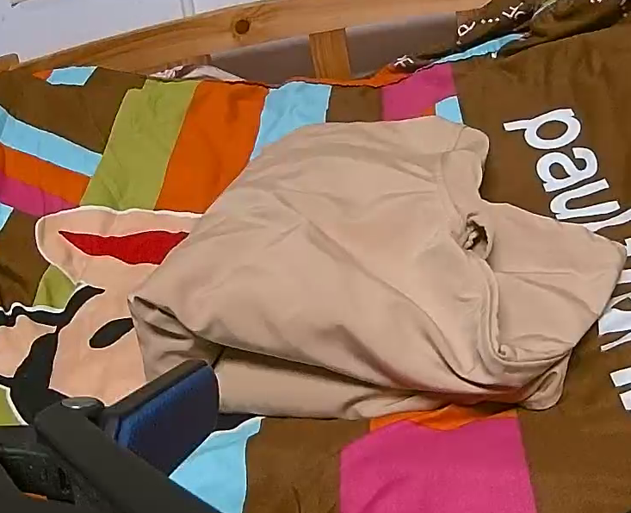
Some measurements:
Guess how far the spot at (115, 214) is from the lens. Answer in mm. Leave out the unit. 648
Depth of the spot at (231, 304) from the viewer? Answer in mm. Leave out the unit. 357
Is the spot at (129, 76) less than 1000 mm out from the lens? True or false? True
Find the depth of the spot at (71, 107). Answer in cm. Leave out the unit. 71.0
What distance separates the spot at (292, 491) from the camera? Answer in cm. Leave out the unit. 30.4
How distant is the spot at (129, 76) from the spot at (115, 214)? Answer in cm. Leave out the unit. 21.9
